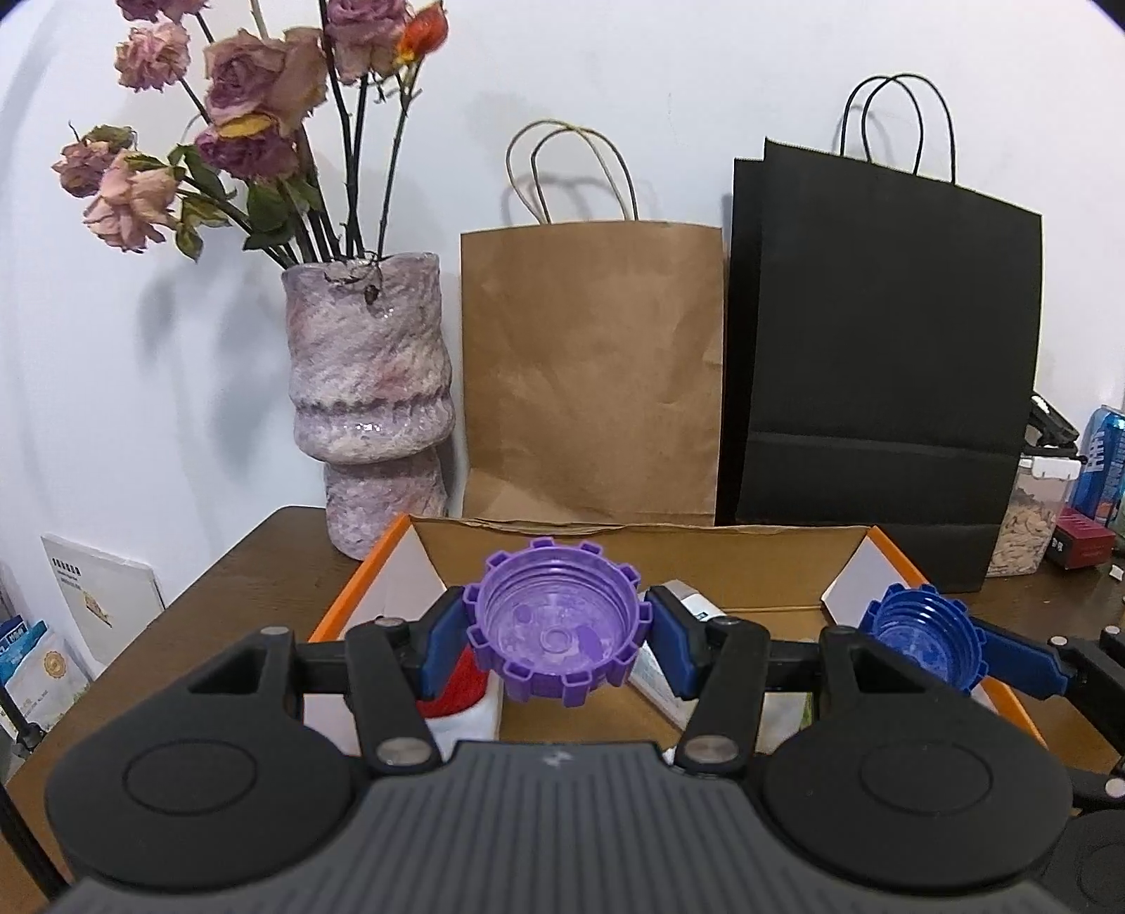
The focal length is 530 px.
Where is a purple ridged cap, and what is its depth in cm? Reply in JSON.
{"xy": [560, 620], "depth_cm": 14.5}
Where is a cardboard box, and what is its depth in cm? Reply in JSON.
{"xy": [779, 578], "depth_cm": 33.7}
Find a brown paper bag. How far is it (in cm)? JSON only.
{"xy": [591, 325], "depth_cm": 36.6}
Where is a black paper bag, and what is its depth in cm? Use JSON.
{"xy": [884, 293], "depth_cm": 28.9}
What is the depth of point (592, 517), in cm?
39.8
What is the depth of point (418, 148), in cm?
38.1
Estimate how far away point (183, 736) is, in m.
0.05
